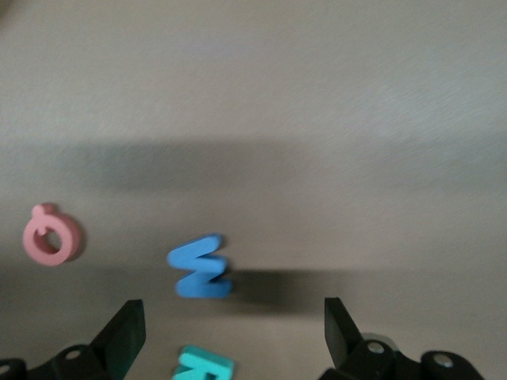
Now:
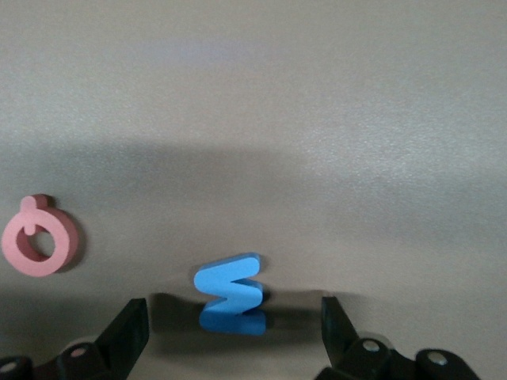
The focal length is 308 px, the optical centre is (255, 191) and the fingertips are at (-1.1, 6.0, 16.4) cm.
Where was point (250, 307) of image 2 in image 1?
[214, 276]
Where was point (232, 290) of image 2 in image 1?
[199, 264]
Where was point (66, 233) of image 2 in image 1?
[69, 231]
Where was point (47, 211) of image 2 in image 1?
[53, 215]
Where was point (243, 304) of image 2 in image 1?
[208, 274]
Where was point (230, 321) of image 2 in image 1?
[200, 288]
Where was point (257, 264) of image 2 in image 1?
[216, 241]
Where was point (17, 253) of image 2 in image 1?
[35, 249]
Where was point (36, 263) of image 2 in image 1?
[50, 255]
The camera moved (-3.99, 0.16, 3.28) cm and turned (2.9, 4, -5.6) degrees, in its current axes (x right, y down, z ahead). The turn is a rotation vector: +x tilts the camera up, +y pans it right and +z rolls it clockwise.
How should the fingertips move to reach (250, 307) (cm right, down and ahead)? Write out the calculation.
Match in image 1: (214, 276)
Lens distortion: small
Corrected for the turn = (214, 276) rotated by (-2.9, -4, 5.6) degrees = (182, 289)
Parallax in x = 182 - 250 = -68 px
Pixels from centre = 182 - 255 = -73 px
Depth = (focal length * move right - pixels from centre * move ahead) / parallax = (308 * (-3.99) - (-73) * 3.28) / (-68) = (-1228.92 - (-239.44)) / (-68) = -989.48 / (-68) = 14.6 cm
Right of the camera = (x - centre x) * depth / focal length = (250 - 255) * 14.6 / 308 = -0.2 cm
Down from the camera = (y - centre y) * depth / focal length = (307 - 191) * 14.6 / 308 = 5.5 cm
From the fingertips = (right, down, depth) - fingertips = (-0.2, 5.5, 14.6) - (-1.1, 6.0, 16.4) = (0.9, -0.5, -1.8) cm
Is that point where the fingertips would close? yes
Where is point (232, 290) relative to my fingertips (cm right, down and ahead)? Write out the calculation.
Match in image 1: (199, 264)
Lens distortion: small
Corrected for the turn = (199, 264) rotated by (-2.9, -4, 5.6) degrees = (168, 275)
Parallax in x = 168 - 232 = -64 px
Pixels from centre = 168 - 255 = -87 px
Depth = (focal length * move right - pixels from centre * move ahead) / parallax = (308 * (-3.99) - (-87) * 3.28) / (-64) = (-1228.92 - (-285.36)) / (-64) = -943.56 / (-64) = 14.7 cm
Right of the camera = (x - centre x) * depth / focal length = (232 - 255) * 14.7 / 308 = -1.1 cm
Down from the camera = (y - centre y) * depth / focal length = (290 - 191) * 14.7 / 308 = 4.7 cm
From the fingertips = (right, down, depth) - fingertips = (-1.1, 4.7, 14.7) - (-1.1, 6.0, 16.4) = (0.0, -1.3, -1.7) cm
Is that point where the fingertips would close? maybe
